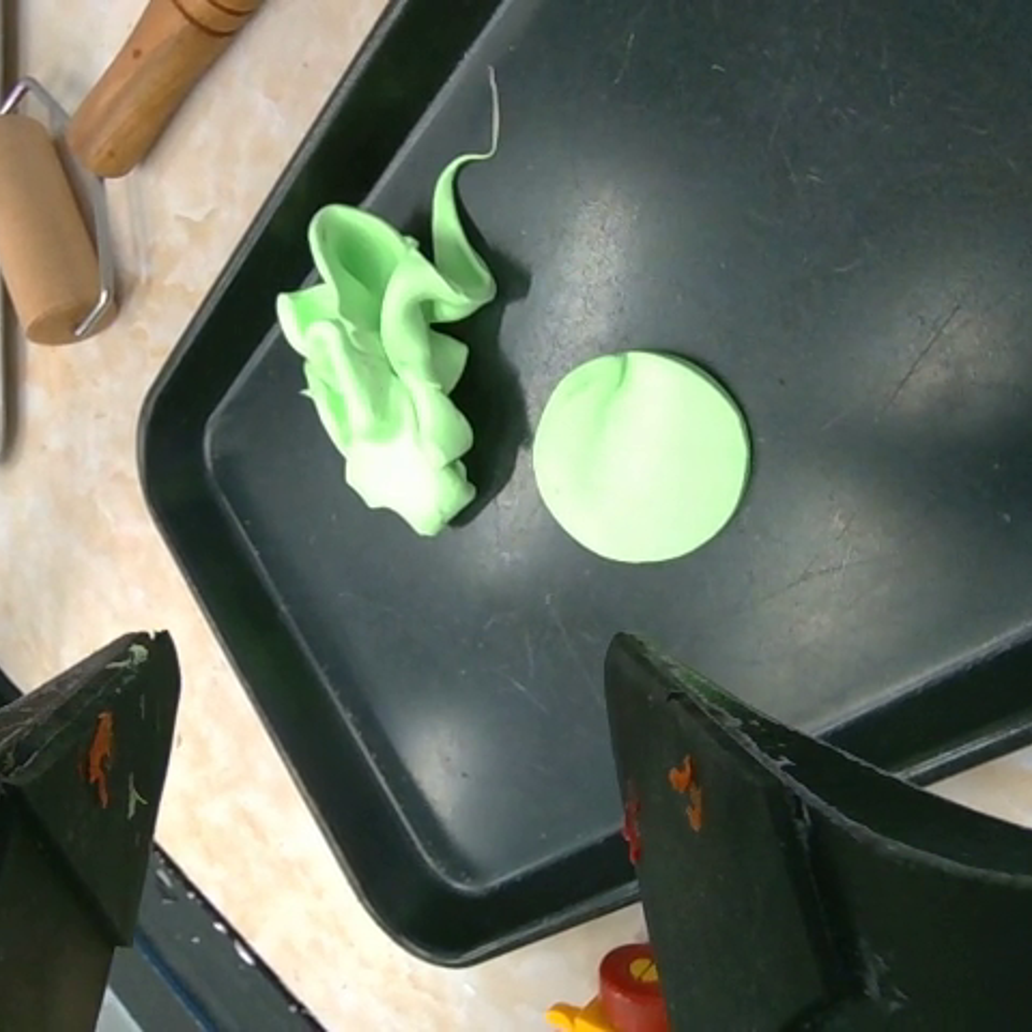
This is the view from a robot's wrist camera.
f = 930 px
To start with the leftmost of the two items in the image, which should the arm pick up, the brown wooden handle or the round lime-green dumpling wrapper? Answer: the brown wooden handle
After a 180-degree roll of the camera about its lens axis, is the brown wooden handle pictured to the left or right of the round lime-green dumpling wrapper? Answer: right
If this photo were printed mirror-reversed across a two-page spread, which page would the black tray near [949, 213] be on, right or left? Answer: left
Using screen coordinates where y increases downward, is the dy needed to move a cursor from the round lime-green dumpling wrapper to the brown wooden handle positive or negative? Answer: negative
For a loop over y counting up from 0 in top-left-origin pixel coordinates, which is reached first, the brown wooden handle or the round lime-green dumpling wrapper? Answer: the brown wooden handle
